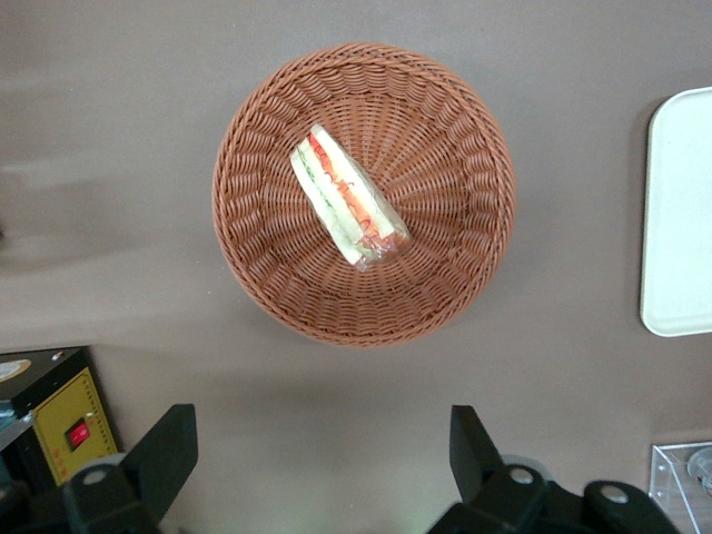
The basket is roughly 28.6 cm across.
Measured from the camera, the tray is 46.0 cm away.
From where the picture was taken, the basket is about 44.5 cm away.
